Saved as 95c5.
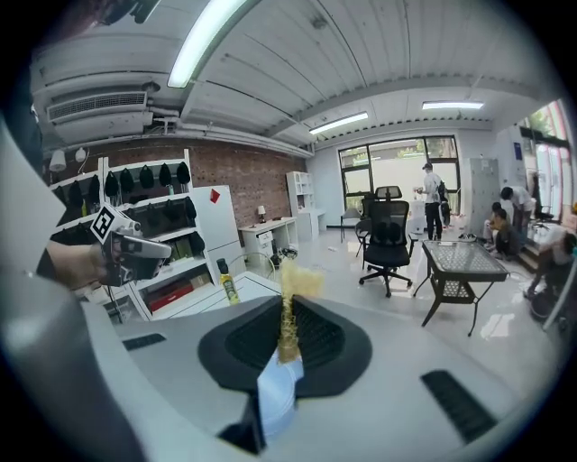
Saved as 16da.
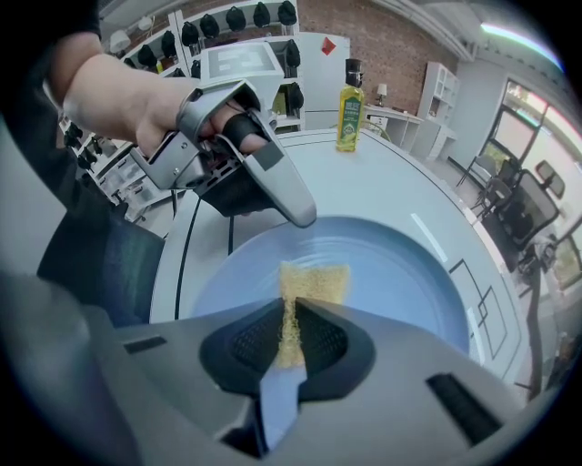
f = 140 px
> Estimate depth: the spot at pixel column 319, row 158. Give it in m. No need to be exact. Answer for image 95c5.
4.2
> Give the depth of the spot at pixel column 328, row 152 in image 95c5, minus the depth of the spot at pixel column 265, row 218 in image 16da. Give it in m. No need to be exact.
3.8
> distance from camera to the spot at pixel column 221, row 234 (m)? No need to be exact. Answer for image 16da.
0.2
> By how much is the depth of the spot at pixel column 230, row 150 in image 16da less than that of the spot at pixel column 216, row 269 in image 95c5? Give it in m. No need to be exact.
1.7
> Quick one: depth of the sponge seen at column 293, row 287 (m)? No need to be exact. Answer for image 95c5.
0.1
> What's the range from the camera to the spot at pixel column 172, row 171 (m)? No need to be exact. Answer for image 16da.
0.1
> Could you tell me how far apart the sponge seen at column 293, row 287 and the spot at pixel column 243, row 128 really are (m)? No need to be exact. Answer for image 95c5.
3.5
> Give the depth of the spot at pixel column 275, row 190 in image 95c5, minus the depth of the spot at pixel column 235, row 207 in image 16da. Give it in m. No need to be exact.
3.4
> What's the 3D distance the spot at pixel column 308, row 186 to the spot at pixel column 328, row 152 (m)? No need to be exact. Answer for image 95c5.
1.3
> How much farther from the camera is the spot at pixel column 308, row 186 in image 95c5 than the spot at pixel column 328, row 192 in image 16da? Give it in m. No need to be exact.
3.9
